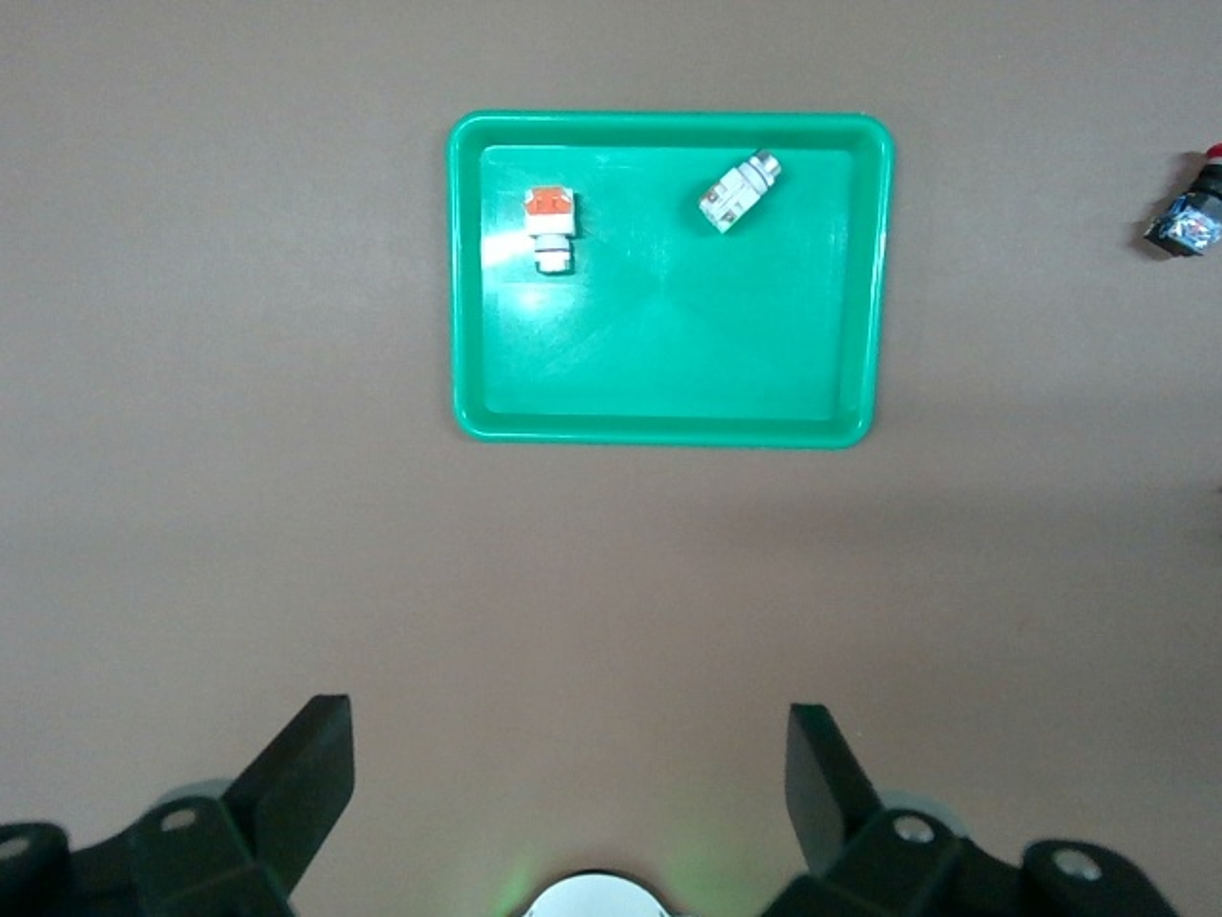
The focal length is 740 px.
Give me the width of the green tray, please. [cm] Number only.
33.9
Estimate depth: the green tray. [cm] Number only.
60.4
